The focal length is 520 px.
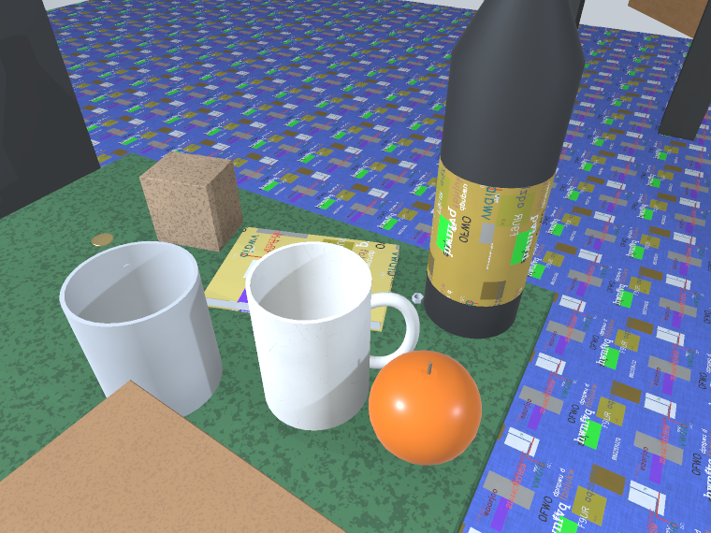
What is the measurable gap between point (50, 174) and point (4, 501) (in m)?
0.612

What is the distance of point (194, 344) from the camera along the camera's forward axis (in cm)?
37.6

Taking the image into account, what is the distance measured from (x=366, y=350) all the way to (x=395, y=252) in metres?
0.188

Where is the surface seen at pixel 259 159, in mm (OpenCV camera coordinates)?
(-440, -491, 2394)

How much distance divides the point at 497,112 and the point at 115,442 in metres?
0.306

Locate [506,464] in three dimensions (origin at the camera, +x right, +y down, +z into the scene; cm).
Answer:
(35.5, 46.6, 121.7)

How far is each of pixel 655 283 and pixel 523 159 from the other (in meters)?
1.629

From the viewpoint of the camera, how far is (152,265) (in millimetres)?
411

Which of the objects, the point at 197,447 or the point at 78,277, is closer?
the point at 197,447

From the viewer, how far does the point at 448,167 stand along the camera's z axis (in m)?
0.386

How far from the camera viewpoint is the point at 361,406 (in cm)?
40.7

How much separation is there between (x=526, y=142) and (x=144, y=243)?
0.940 feet

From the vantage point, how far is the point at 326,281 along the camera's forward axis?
0.405 metres

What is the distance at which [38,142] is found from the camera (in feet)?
2.402

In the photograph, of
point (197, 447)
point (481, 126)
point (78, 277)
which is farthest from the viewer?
point (78, 277)

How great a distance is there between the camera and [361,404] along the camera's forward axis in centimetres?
40.5

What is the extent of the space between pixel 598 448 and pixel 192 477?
1224 millimetres

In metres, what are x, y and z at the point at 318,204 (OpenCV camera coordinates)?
(-0.149, -0.250, 2.098)

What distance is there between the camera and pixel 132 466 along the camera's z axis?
28.7 cm

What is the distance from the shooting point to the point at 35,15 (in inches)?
26.62

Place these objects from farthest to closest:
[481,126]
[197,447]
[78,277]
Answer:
[78,277] > [481,126] > [197,447]

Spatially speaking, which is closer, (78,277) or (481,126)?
(481,126)
